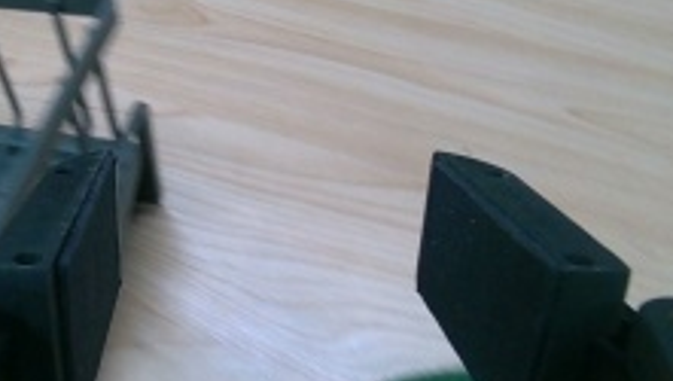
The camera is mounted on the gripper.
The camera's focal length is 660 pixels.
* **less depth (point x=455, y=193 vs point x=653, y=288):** point x=455, y=193
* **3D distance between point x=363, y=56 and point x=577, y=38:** 102 mm
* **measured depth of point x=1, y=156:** 229 mm
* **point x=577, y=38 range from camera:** 339 mm
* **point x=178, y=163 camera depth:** 272 mm
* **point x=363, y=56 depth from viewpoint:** 321 mm
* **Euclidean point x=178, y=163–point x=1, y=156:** 72 mm
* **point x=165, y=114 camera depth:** 289 mm
